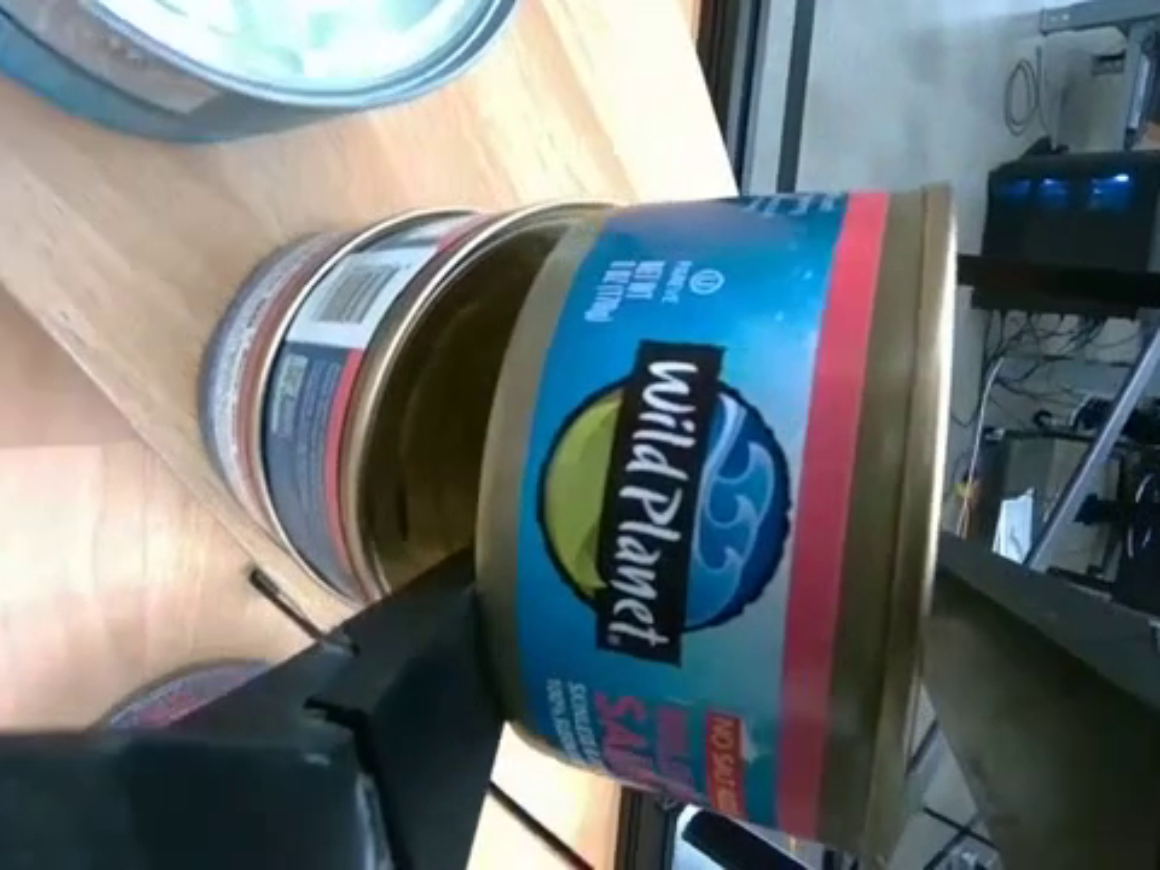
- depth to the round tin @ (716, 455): 3.1 in
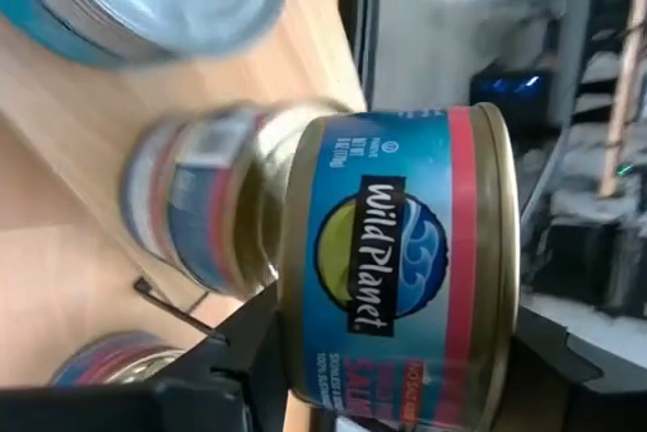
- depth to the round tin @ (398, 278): 3.2 in
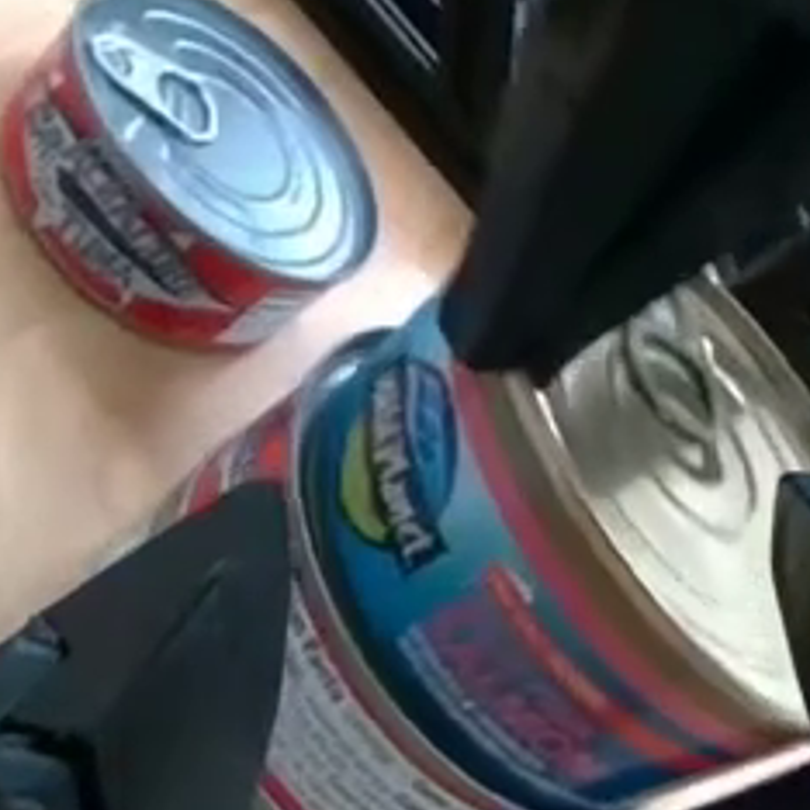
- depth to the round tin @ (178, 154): 9.6 in
